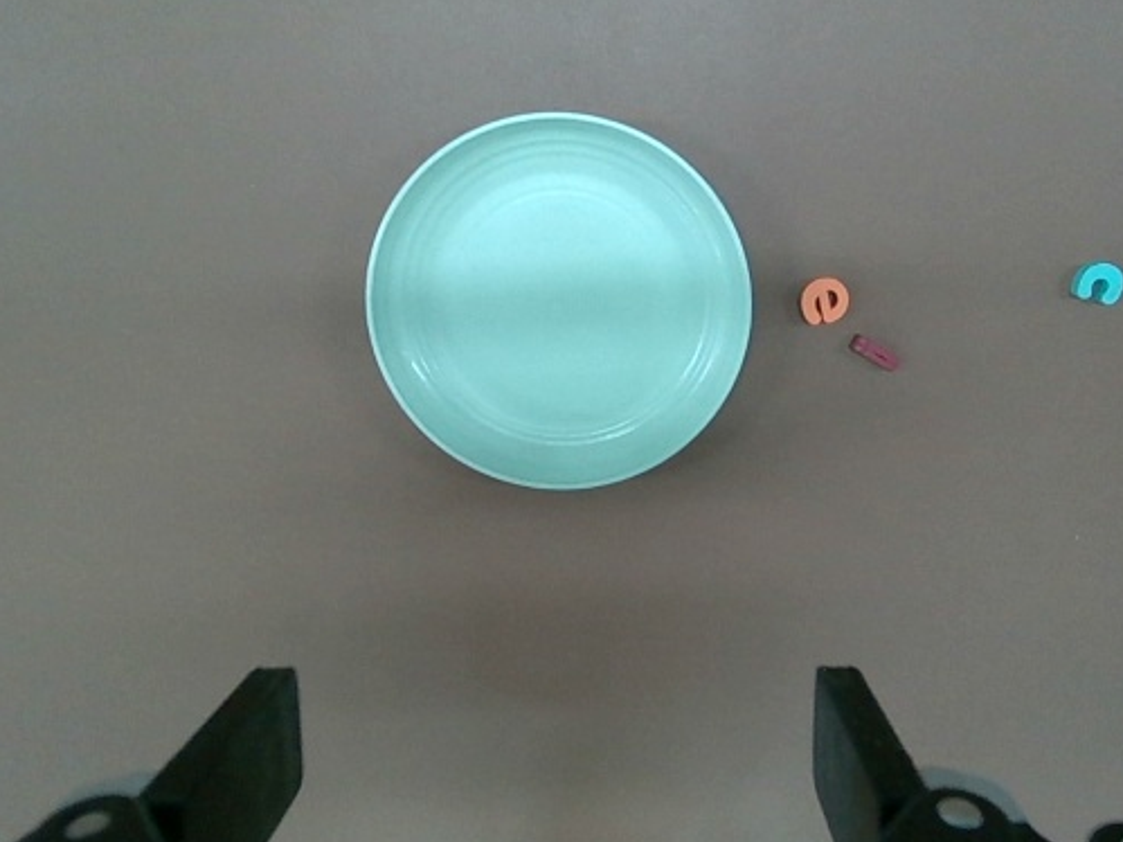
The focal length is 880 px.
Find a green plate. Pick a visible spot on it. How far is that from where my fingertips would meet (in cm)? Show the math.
Where the fingertips would meet: at (560, 686), depth ≈ 16.4 cm
Green plate: at (559, 291), depth ≈ 46.7 cm
Forward = object depth - fingertip depth = 46.7 - 16.4 = 30.3 cm
Right of the fingertips ≈ -1.9 cm
Down from the fingertips ≈ -9.7 cm
Straight-line distance = sqrt(forward^2 + right^2 + down^2) = sqrt(30.3^2 + (-1.9)^2 + (-9.7)^2) = 31.9 cm
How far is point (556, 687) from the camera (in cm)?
53.4
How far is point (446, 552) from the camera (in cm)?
51.0
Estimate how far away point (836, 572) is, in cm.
51.4
